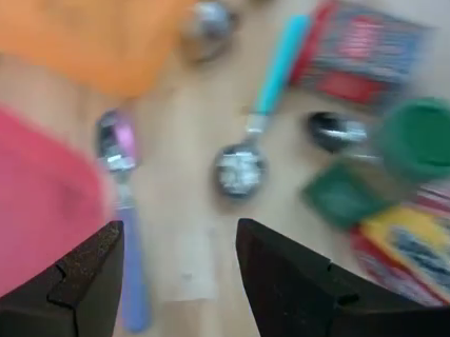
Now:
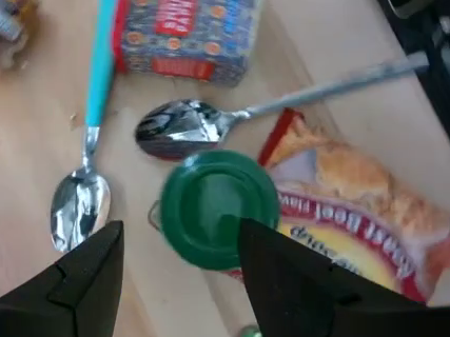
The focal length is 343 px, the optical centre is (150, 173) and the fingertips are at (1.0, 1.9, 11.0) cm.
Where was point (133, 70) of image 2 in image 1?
[302, 82]
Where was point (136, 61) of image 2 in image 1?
[312, 72]
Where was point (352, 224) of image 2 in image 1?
out of view
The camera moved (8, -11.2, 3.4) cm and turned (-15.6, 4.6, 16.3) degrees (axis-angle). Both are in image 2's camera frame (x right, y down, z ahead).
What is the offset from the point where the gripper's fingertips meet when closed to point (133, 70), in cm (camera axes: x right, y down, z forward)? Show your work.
Same point in image 1: (302, 82)
Lens distortion: small
Corrected for the turn = (302, 82) rotated by (15.6, -4.6, -16.3) degrees = (240, -64)
Shift in y = -64 - 70 = -134 px
Pixels from centre = -64 - 173 = -237 px
Depth = (focal length · move down - pixels from centre · move ahead) / shift = (343 · (-11.2) - (-237) · 3.4) / (-134) = (-3841.6 - (-805.8)) / (-134) = -3035.8 / (-134) = 22.7 cm
Right of the camera = (x - centre x) · depth / focal length = (133 - 150) · 22.7 / 343 = -1.1 cm
Down from the camera = (y - centre y) · depth / focal length = (70 - 173) · 22.7 / 343 = -6.8 cm
Offset = (right, down, depth) - fingertips = (-1.1, -6.8, 22.7) - (1.0, 1.9, 11.0) = (-2.1, -8.7, 11.7) cm
Would the fingertips close on that exact spot? no
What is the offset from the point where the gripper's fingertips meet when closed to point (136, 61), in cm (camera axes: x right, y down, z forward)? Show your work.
Same point in image 1: (312, 72)
Lens distortion: small
Corrected for the turn = (312, 72) rotated by (15.6, -4.6, -16.3) degrees = (248, -80)
Shift in y = -80 - 61 = -141 px
Pixels from centre = -80 - 173 = -253 px
Depth = (focal length · move down - pixels from centre · move ahead) / shift = (343 · (-11.2) - (-253) · 3.4) / (-141) = (-3841.6 - (-860.2)) / (-141) = -2981.4 / (-141) = 21.1 cm
Right of the camera = (x - centre x) · depth / focal length = (136 - 150) · 21.1 / 343 = -0.9 cm
Down from the camera = (y - centre y) · depth / focal length = (61 - 173) · 21.1 / 343 = -6.9 cm
Offset = (right, down, depth) - fingertips = (-0.9, -6.9, 21.1) - (1.0, 1.9, 11.0) = (-1.9, -8.8, 10.1) cm
Would the fingertips close on that exact spot? no
